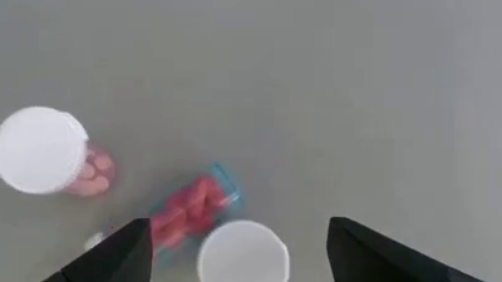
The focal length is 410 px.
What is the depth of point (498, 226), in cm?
17.7
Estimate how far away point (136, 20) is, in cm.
18.8
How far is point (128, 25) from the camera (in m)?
0.188
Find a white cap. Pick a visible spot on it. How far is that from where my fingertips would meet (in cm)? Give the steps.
Where the fingertips would meet: pixel (251, 241), depth ~ 10.9 cm
White cap: pixel (39, 147), depth ~ 11.9 cm
Forward = object depth - fingertip depth = 11.9 - 10.9 = 1.0 cm
Right of the fingertips ~ -6.1 cm
Down from the fingertips ~ -2.6 cm
Distance = sqrt(forward**2 + right**2 + down**2) = sqrt(1.0**2 + (-6.1)**2 + (-2.6)**2) = 6.7 cm
